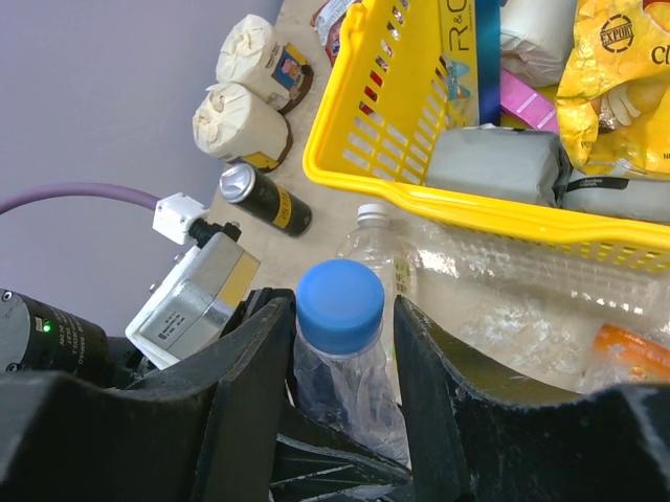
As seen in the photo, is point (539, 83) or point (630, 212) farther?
point (539, 83)

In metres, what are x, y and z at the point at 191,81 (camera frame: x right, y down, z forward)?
(-0.263, -0.305, 0.706)

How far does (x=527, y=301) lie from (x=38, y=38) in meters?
0.69

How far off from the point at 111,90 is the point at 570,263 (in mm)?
667

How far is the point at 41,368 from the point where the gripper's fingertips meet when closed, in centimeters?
13.3

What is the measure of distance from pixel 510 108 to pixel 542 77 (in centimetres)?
5.1

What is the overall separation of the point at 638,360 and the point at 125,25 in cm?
76.5

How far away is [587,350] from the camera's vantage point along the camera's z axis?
1.369 feet

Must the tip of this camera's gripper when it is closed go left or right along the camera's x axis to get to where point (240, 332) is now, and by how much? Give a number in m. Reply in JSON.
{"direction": "left", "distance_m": 0.026}

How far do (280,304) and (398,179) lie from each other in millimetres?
334

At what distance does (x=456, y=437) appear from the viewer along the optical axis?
6.5 cm

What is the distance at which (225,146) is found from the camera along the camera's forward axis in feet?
2.02

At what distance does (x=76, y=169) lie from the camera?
0.60 m

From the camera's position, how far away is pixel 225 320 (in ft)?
0.53

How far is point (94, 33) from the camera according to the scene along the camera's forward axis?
57.8 centimetres

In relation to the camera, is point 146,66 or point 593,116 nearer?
point 593,116

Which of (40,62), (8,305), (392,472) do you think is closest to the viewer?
(8,305)

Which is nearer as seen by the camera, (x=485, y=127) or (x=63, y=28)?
(x=485, y=127)

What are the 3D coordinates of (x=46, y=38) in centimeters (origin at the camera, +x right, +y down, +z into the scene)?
(-39.1, -28.9, 53.6)

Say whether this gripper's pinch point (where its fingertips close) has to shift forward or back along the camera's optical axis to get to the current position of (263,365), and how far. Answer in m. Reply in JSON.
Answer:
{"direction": "back", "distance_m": 0.049}

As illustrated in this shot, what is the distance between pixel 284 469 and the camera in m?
0.22

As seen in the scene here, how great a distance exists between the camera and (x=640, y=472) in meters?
0.03

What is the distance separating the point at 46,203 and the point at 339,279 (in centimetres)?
60.5

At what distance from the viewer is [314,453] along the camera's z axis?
0.21 m

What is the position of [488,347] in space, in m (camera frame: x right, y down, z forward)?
(0.165, 0.103, 0.467)

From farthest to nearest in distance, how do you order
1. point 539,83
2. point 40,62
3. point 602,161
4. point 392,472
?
point 40,62, point 539,83, point 602,161, point 392,472

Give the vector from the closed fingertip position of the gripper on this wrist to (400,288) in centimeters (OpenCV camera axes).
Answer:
(6.9, 1.9, 34.2)
